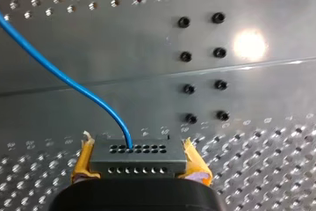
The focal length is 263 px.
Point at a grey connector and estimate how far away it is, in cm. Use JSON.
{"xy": [140, 165], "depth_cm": 11.0}
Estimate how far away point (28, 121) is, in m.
0.267
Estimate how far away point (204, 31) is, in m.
0.239
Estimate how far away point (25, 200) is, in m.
0.292
